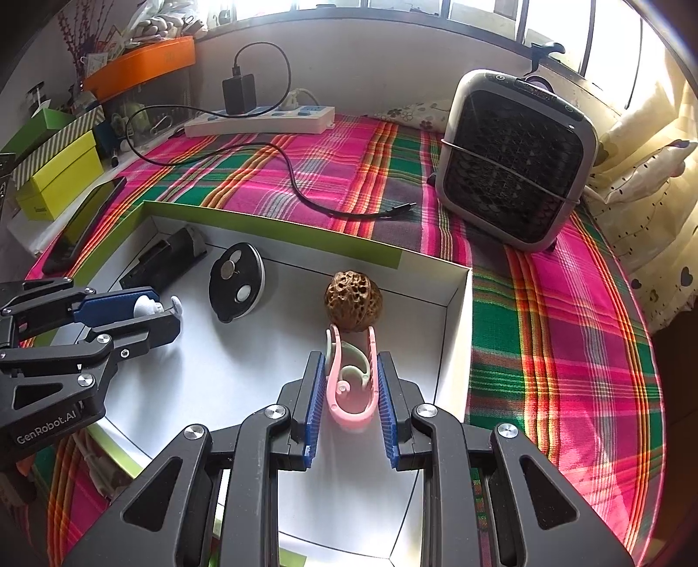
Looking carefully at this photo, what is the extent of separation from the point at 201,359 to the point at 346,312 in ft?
0.273

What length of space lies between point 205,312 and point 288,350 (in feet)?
0.190

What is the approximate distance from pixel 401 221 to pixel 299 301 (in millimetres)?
105

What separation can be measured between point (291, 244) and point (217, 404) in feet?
0.318

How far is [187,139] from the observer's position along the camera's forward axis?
1.136 feet

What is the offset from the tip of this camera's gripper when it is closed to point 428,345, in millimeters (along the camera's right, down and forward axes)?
(43, -8, 9)

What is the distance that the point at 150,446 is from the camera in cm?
9.3

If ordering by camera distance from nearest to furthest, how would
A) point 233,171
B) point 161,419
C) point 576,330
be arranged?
point 161,419 → point 576,330 → point 233,171

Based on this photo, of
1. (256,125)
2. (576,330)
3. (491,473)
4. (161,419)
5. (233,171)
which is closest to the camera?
(491,473)

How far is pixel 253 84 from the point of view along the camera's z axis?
31.6 cm

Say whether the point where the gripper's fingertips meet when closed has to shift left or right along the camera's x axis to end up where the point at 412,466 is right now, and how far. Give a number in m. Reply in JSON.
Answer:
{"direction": "right", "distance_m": 0.018}

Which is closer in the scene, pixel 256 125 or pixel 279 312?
pixel 279 312

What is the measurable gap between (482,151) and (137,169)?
44.3 centimetres

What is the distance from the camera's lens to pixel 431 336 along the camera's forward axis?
0.463 ft

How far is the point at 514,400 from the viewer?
12.0 centimetres

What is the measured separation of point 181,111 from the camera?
41.6cm

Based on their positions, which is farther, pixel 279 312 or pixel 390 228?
pixel 390 228

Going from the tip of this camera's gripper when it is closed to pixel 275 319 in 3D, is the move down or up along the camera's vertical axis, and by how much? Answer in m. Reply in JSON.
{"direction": "up", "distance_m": 0.022}

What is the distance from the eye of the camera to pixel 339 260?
150mm

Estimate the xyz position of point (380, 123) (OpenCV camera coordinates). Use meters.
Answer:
(0.055, -0.276, 0.373)

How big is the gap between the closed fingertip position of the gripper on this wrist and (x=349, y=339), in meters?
0.015

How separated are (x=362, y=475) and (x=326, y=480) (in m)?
0.016

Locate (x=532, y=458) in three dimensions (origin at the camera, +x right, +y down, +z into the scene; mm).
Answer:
(52, 47, 51)

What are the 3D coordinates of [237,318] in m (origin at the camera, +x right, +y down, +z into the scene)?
(-0.062, 0.015, 0.143)

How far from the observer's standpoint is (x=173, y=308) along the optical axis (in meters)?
0.138

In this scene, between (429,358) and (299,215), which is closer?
(429,358)

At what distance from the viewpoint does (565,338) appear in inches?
5.71
